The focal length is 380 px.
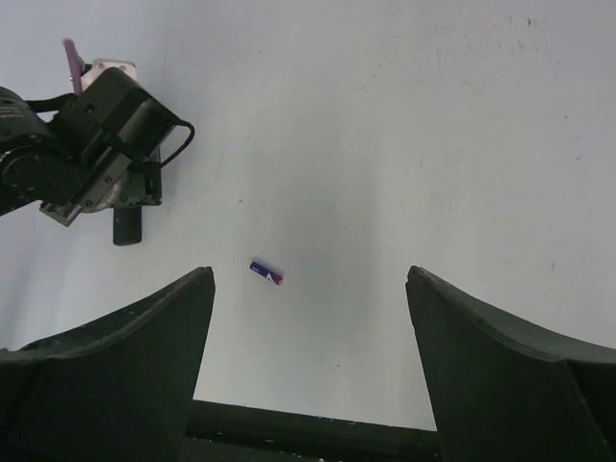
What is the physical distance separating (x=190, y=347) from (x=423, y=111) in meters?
0.410

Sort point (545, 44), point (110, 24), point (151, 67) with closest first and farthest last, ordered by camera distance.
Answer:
point (545, 44), point (151, 67), point (110, 24)

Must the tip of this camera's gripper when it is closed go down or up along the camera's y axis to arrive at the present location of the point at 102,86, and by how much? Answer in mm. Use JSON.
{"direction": "up", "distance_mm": 135}

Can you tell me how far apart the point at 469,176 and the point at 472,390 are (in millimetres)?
369

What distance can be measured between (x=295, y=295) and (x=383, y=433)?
0.175 meters

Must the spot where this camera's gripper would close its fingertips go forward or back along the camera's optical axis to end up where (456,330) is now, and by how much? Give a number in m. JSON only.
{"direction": "back", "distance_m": 0.051}

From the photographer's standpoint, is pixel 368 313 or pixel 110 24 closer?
pixel 368 313

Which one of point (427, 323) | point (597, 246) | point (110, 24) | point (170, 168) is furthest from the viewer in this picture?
point (110, 24)

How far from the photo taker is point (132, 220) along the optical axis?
1.667ft

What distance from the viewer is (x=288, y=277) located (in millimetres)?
450

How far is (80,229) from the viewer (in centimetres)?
54.0

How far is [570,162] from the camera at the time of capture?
39.3 centimetres

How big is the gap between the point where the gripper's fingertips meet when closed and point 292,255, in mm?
305

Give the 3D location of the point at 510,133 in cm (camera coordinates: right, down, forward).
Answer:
(22.0, -11.1, 41.5)

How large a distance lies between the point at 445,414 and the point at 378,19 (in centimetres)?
50.0

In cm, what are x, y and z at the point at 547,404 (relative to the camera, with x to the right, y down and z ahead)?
(3.9, 2.8, 6.1)

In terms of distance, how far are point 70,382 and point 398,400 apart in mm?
388

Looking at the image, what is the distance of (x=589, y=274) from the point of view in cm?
37.0

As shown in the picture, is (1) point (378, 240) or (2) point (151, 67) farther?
(2) point (151, 67)

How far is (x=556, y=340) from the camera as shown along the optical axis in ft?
0.259

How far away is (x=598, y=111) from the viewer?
39.6 centimetres

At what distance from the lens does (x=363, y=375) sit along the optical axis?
0.408 m

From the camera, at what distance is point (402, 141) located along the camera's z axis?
44.5 centimetres

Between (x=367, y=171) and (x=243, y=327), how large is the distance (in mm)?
239

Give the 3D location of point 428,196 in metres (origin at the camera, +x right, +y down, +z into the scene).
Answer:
(0.132, -0.041, 0.425)

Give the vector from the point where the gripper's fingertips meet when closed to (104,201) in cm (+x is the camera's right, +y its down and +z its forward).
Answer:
(-18.1, -4.5, 17.9)

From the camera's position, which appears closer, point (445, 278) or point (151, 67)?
point (445, 278)
